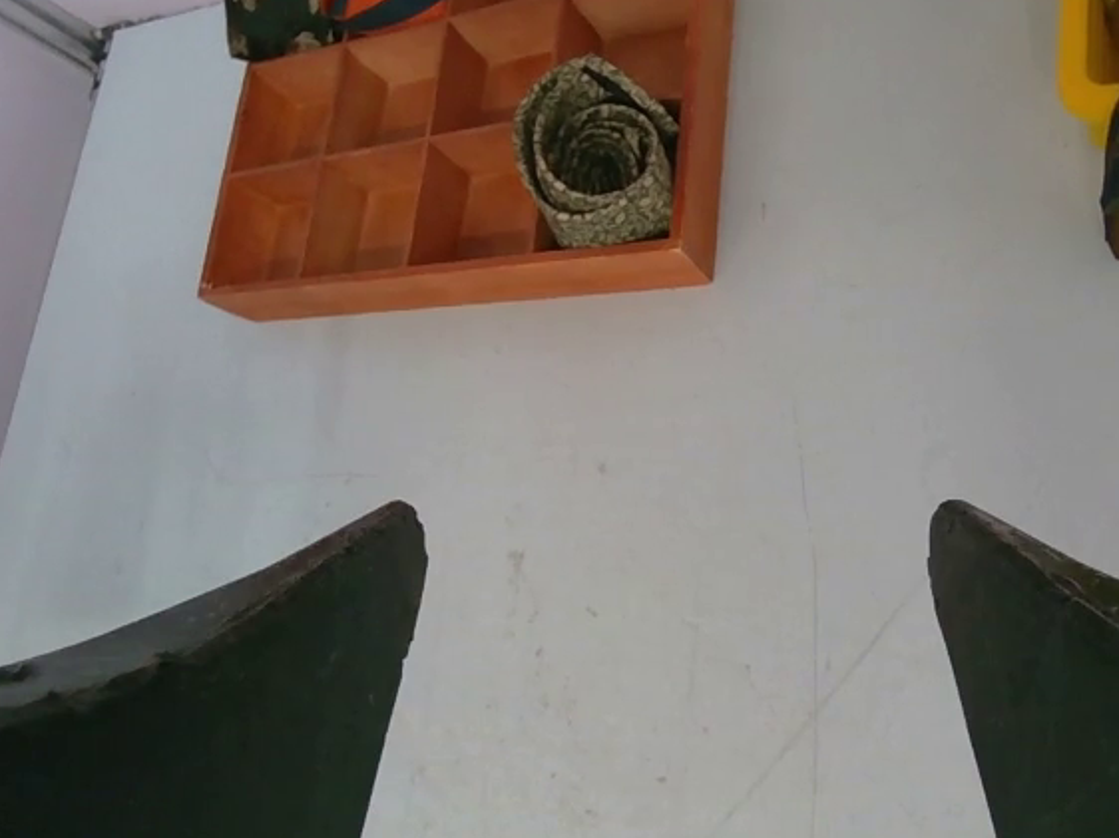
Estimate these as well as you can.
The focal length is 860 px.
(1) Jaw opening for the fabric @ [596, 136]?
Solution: ~8.0 centimeters.
